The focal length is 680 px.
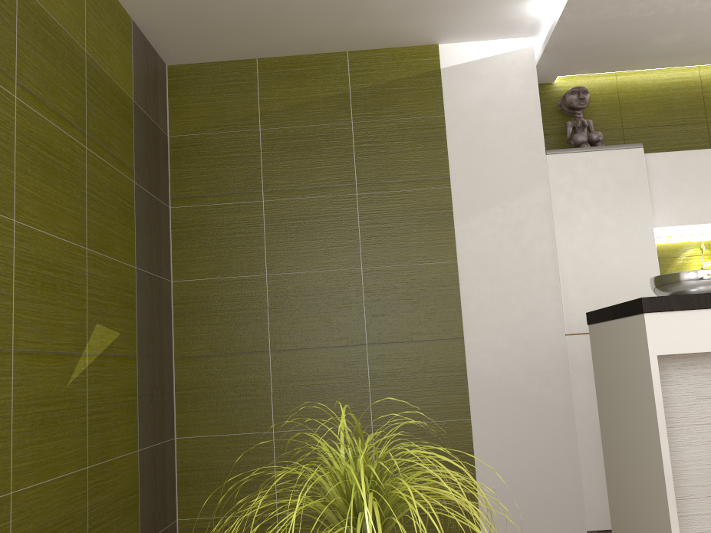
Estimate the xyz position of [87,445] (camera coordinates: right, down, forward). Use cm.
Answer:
(-101, 67, 258)

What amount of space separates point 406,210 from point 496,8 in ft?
3.76

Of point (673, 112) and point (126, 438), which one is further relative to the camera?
point (673, 112)

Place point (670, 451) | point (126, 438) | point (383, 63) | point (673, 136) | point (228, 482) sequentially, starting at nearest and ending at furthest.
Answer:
point (670, 451)
point (126, 438)
point (228, 482)
point (383, 63)
point (673, 136)

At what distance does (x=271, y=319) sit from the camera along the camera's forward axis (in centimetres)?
368

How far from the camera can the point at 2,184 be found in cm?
213

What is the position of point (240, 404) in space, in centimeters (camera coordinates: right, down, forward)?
(-61, 73, 362)

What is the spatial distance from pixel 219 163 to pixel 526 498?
2.44m

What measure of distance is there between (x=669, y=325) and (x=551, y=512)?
1.61 meters

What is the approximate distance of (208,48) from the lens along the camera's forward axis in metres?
3.76

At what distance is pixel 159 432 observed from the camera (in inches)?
133

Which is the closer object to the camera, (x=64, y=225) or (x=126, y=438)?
(x=64, y=225)

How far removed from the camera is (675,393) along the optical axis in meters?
2.42

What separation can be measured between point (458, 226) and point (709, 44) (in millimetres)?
1818

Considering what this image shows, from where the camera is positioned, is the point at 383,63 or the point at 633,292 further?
the point at 383,63

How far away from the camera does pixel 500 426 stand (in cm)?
354

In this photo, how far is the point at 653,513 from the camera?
2306 mm

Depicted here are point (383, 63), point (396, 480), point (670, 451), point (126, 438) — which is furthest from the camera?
point (383, 63)

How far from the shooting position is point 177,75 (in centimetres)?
391

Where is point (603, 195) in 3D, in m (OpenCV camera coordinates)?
(1.35, -0.39, 3.69)

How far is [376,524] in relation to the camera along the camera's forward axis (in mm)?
1230

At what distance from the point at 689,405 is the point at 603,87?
249cm

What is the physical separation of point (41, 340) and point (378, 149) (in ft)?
6.91
